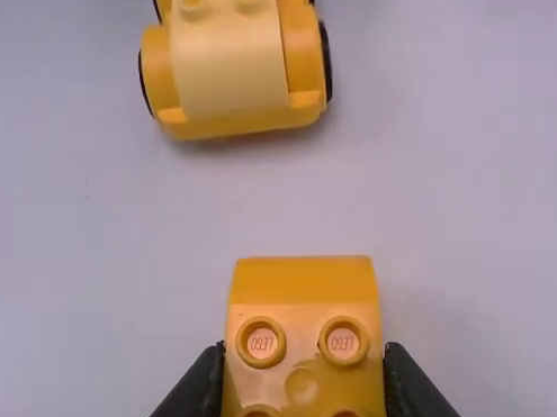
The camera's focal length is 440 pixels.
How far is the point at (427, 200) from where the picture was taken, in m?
Maybe 0.137 meters.
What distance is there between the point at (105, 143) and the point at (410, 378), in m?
Somewhere around 0.133 meters.
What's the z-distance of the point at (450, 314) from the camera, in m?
The point at (450, 314) sits about 0.119 meters away.
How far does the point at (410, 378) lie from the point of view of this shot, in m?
About 0.075 meters.
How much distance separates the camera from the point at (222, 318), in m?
Estimated at 0.126 meters.
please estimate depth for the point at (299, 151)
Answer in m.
I'd say 0.152 meters.
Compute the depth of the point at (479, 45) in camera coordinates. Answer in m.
It's roughly 0.168 meters from the lens.
